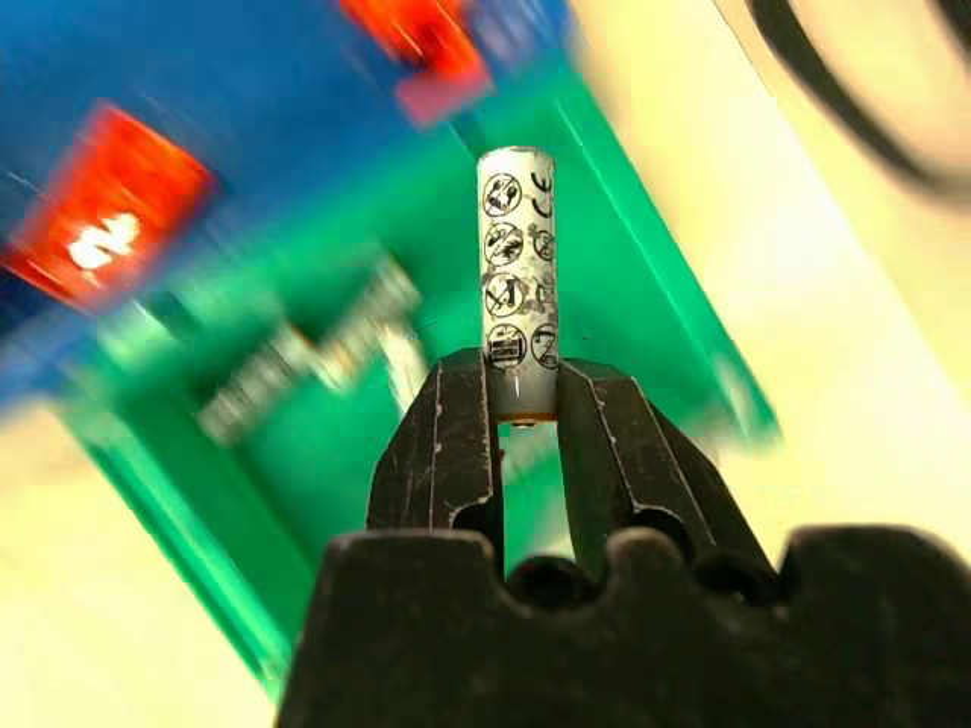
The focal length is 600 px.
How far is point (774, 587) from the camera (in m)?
0.061
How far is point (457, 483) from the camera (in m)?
0.064
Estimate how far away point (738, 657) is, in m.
0.050
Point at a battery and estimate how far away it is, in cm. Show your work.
Pixel: (518, 272)
Endpoints: (515, 146), (522, 423)
Span in the image = sqrt((522 - 515)**2 + (423 - 146)**2) = 277 px
Actual span ~ 4.8 cm
Depth = focal length * actual span / span in the image = 600 * 4.8 / 277 = 10.4 cm
